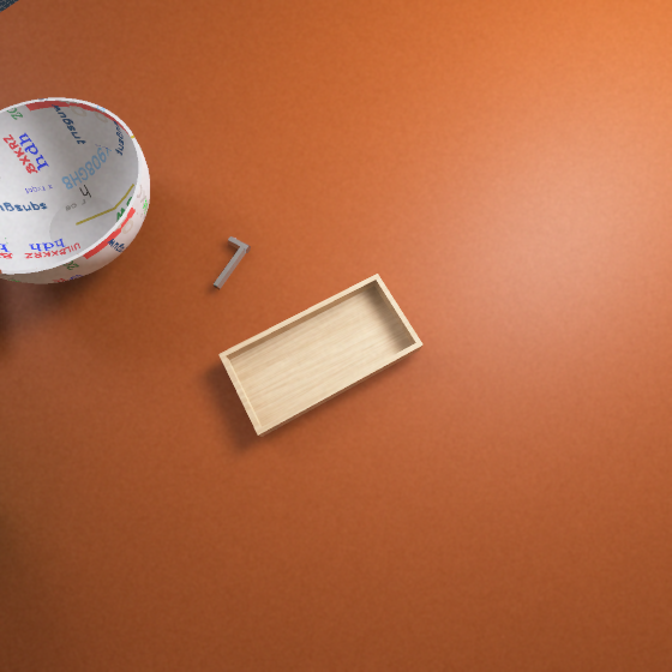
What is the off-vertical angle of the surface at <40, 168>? 46 deg
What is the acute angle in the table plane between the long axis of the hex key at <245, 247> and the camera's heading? 29 deg
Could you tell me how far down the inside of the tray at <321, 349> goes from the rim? 11 mm
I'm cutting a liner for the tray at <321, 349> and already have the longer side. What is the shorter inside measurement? 52 mm
